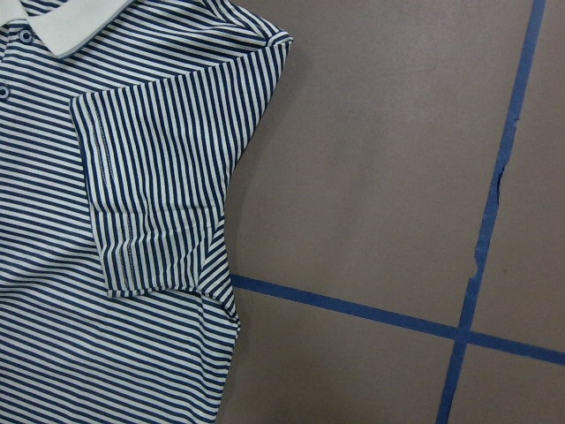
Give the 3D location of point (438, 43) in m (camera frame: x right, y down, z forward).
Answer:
(0.123, -0.133, 0.325)

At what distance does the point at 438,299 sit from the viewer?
319 mm

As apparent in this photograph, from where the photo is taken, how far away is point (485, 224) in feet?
1.049

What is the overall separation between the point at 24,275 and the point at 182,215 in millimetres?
132

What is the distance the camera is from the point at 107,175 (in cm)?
31.7

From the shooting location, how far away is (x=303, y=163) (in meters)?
0.324

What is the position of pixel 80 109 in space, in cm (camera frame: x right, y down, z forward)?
(-15.9, -7.9, 32.1)

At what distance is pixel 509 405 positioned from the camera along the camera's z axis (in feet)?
1.036

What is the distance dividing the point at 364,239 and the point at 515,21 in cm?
21.2

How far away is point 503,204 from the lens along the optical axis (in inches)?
12.59

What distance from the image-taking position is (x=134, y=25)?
328 mm

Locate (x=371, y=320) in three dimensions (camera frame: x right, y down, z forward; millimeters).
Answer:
(68, 86, 319)

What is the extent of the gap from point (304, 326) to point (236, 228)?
0.094 meters

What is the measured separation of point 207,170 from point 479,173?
213 mm

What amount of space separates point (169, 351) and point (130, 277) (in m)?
0.064

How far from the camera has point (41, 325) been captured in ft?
1.042

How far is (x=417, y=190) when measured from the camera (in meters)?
0.322

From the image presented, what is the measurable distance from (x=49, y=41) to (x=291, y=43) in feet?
0.637
